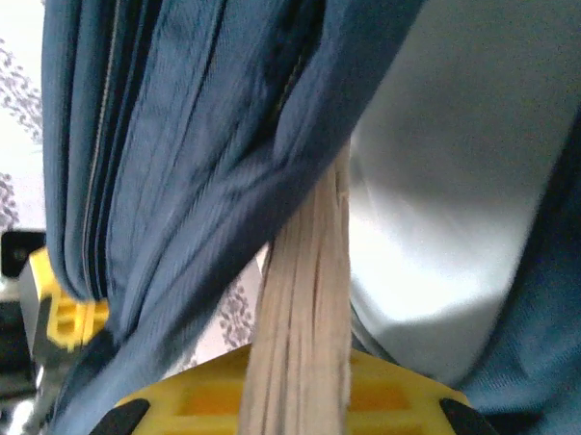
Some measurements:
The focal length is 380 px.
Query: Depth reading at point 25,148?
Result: The depth of point 25,148 is 77.8 cm.
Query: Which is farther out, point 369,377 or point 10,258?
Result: Of point 369,377 and point 10,258, the camera is farther from point 10,258.
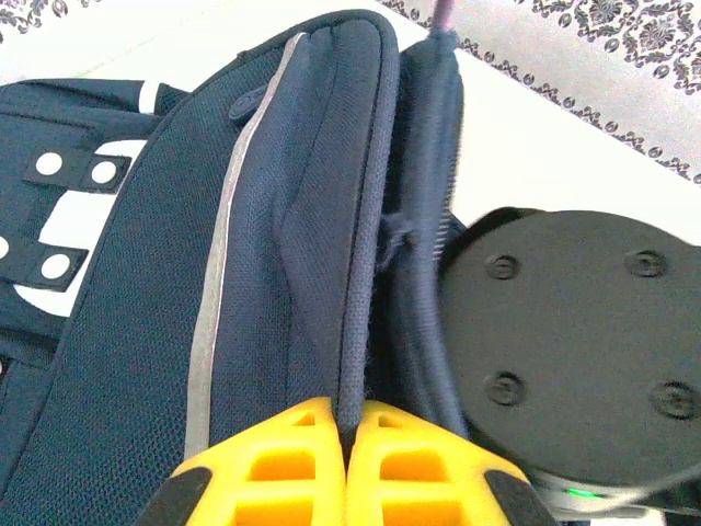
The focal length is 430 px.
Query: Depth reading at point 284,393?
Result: The depth of point 284,393 is 11.8 cm.
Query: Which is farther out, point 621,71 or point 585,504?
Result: Of point 621,71 and point 585,504, the camera is farther from point 621,71.
